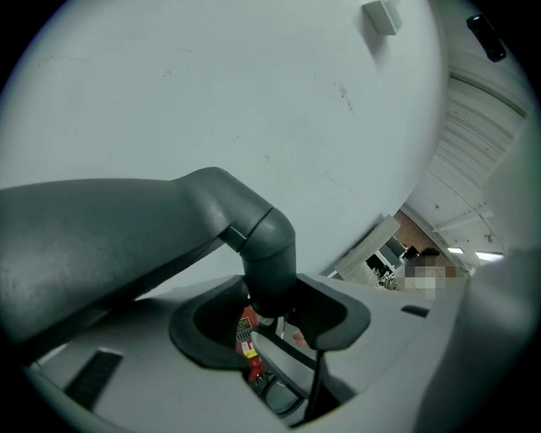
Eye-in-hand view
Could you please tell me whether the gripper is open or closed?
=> It looks open.
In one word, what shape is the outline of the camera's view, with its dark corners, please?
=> Round
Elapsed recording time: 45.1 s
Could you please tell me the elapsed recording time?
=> The elapsed recording time is 45.1 s.
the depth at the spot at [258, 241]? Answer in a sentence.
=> The camera is 0.07m from the spot at [258, 241].
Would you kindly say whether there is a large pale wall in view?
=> Yes, there is.
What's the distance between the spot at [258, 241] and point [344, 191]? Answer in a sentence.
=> The distance is about 0.41m.
